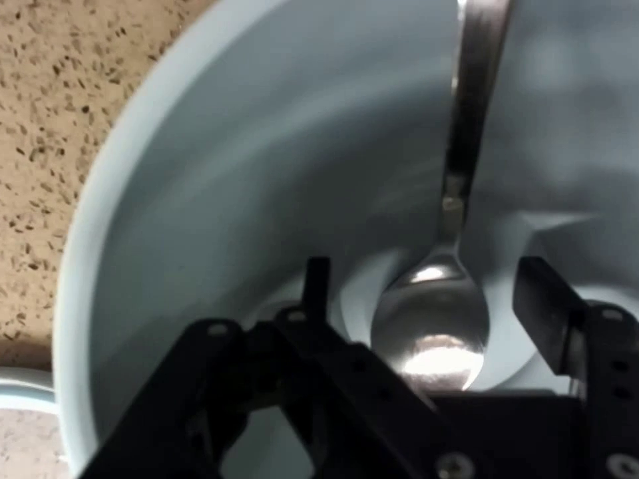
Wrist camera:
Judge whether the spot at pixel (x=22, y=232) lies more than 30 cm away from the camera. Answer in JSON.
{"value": false}
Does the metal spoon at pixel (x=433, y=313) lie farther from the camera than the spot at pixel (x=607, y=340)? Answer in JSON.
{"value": true}
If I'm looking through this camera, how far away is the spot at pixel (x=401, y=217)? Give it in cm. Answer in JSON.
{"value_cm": 16.2}
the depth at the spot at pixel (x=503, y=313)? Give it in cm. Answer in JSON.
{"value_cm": 17.2}
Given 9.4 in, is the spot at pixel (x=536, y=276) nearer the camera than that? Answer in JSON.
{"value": true}
